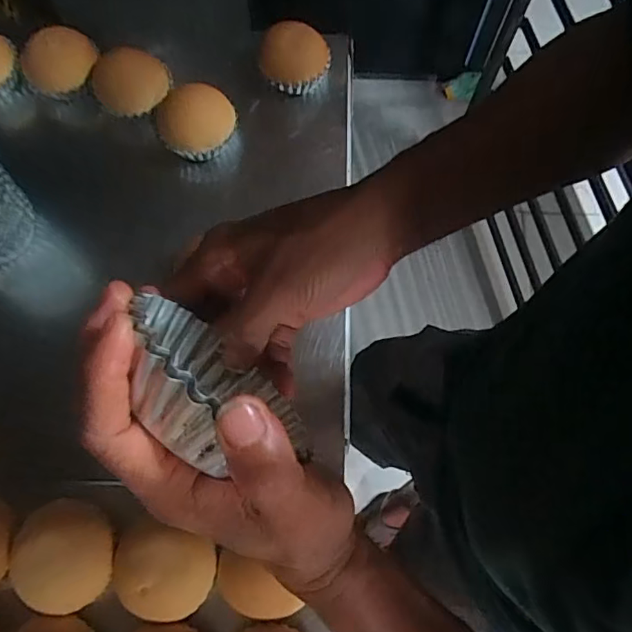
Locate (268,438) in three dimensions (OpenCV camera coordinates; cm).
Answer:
(-1.6, 4.2, 17.8)

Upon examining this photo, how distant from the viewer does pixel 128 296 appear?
218 millimetres

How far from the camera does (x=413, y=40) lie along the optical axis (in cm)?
153.2

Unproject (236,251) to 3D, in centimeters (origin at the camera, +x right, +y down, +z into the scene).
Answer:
(-4.1, -3.3, 27.0)

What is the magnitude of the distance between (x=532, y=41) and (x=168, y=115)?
31.79 inches

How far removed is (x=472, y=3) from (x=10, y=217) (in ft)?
4.46

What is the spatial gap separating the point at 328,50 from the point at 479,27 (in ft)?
3.09

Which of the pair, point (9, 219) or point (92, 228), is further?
point (92, 228)

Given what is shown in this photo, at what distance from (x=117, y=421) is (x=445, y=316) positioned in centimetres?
117.6

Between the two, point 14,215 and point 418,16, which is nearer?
point 14,215

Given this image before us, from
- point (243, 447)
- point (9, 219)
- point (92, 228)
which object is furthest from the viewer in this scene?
point (92, 228)

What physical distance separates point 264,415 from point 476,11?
5.225ft

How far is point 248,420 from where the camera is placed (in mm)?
177

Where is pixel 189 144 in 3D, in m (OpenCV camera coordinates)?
(-0.148, -0.201, 0.616)

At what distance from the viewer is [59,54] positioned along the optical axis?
2.072 feet

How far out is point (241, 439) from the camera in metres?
0.18

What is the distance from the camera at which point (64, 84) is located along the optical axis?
2.128ft

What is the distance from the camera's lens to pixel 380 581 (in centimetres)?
23.5

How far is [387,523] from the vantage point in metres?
1.11

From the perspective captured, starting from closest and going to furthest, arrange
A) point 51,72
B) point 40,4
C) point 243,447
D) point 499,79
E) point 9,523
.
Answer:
1. point 243,447
2. point 9,523
3. point 51,72
4. point 499,79
5. point 40,4

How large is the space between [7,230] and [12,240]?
1.7cm

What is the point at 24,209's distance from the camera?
57.1 centimetres

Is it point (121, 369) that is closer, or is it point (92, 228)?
point (121, 369)
